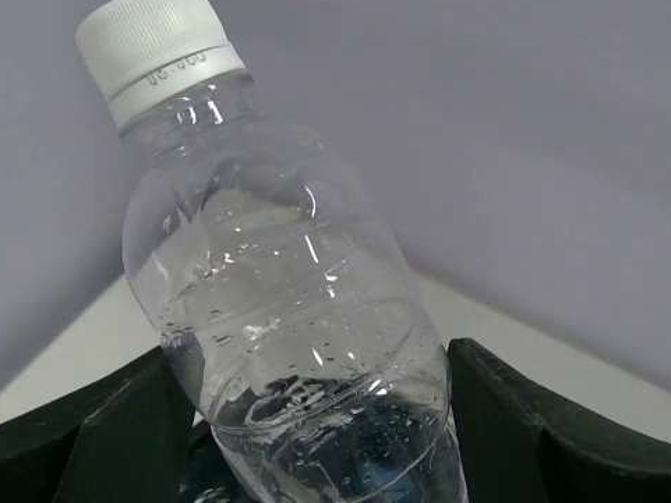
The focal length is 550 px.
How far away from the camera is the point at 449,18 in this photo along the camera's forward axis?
468 mm

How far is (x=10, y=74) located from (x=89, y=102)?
89 mm

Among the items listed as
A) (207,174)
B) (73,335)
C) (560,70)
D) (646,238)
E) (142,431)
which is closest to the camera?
(142,431)

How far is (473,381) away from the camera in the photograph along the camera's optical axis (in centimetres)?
12.1

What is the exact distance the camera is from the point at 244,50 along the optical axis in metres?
0.59

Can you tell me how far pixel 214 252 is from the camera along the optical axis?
0.12m

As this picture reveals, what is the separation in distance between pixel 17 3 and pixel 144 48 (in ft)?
1.27

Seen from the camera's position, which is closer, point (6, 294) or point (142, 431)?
point (142, 431)

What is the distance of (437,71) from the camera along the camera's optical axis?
504 mm

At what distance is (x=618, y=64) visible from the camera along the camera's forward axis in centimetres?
42.8

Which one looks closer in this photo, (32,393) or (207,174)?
(207,174)

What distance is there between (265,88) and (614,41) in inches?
13.64

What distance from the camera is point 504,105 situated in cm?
49.2

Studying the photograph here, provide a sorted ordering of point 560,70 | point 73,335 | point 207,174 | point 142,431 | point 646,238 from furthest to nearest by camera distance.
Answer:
point 73,335 → point 646,238 → point 560,70 → point 207,174 → point 142,431

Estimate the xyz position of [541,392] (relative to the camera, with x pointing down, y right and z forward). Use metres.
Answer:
(0.026, 0.039, 0.099)

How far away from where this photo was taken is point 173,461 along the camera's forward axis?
12.3 centimetres

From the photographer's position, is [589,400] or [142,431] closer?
[142,431]

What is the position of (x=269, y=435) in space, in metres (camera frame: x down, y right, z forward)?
(0.041, -0.015, 0.120)

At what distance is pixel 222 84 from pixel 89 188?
0.50 m

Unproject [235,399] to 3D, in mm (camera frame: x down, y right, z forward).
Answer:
(33, -22, 120)

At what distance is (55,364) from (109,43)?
1.657 ft

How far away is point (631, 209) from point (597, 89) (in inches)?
4.72

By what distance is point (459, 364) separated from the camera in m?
0.13
